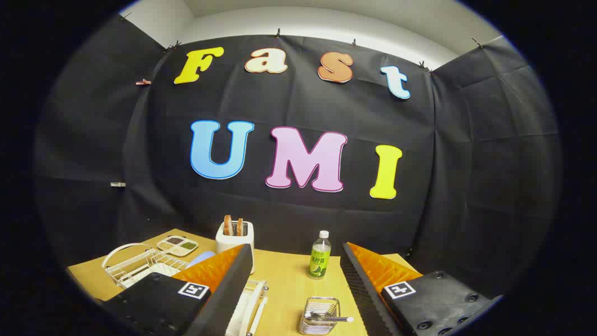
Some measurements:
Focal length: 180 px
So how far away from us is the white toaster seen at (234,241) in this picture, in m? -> 0.474 m
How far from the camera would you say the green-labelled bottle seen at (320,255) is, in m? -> 0.492 m
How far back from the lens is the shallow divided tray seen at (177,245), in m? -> 0.558 m
